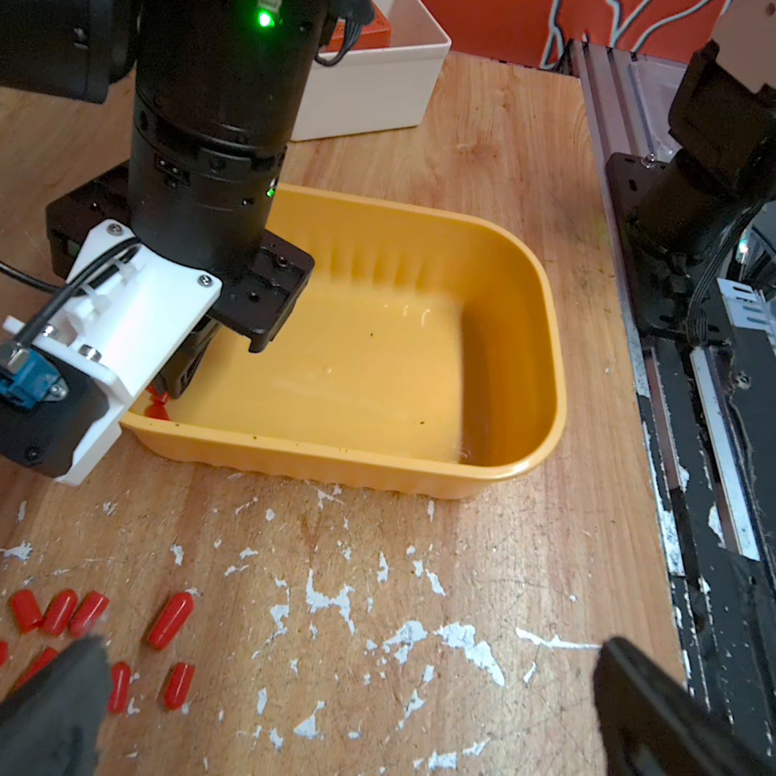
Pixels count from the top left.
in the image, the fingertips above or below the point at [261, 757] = above
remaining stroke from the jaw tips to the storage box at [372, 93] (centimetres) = 41.4
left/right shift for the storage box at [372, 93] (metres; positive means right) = 0.025
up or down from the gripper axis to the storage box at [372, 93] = up
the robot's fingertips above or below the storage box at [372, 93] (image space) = below
